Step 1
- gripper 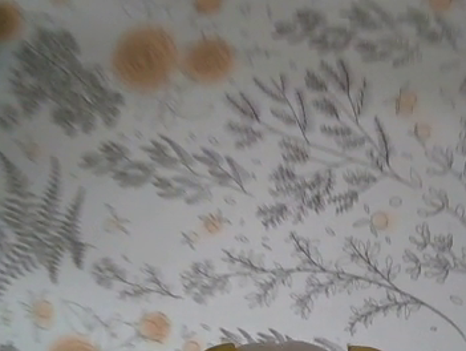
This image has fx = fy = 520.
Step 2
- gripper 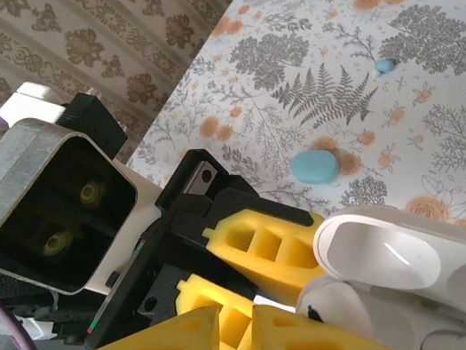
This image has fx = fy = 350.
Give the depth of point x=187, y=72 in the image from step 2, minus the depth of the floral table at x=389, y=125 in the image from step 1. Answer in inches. 15.8 inches.
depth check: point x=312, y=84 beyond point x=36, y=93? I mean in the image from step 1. No.
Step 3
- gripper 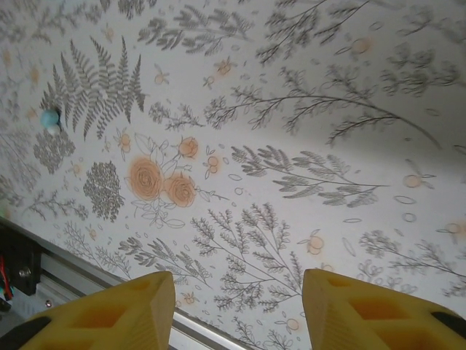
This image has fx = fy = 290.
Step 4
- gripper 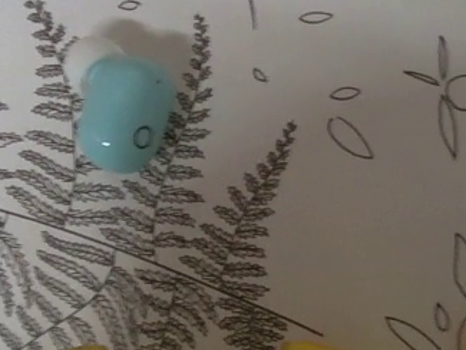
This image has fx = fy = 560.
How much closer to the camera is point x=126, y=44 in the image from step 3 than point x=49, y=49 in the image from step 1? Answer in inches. 3.5 inches.
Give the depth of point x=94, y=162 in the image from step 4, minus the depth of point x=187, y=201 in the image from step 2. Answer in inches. -1.5 inches.
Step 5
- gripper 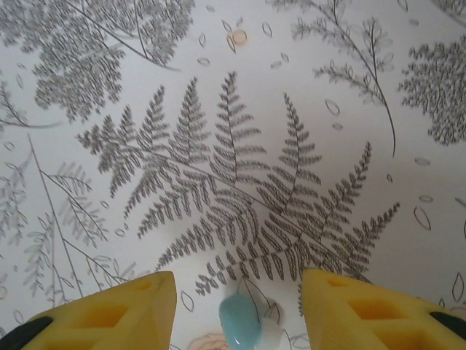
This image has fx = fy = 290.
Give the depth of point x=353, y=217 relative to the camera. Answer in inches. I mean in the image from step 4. 4.0 inches.
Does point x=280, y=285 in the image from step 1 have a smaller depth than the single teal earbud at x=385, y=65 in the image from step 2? Yes.
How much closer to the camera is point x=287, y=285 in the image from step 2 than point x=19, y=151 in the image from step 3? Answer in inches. 9.4 inches.
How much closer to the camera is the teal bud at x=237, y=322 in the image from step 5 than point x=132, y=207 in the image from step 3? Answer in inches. 6.4 inches.
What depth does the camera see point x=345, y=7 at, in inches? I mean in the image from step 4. 4.1 inches.
